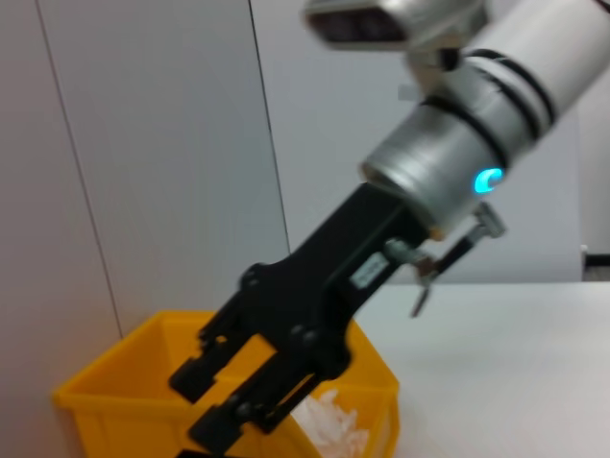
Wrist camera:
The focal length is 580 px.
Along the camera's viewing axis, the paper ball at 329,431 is 44.2 centimeters out.
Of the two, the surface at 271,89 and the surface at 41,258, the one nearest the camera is the surface at 41,258.
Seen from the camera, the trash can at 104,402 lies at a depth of 39.9 centimeters.
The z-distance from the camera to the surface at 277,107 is 81.8 centimeters.
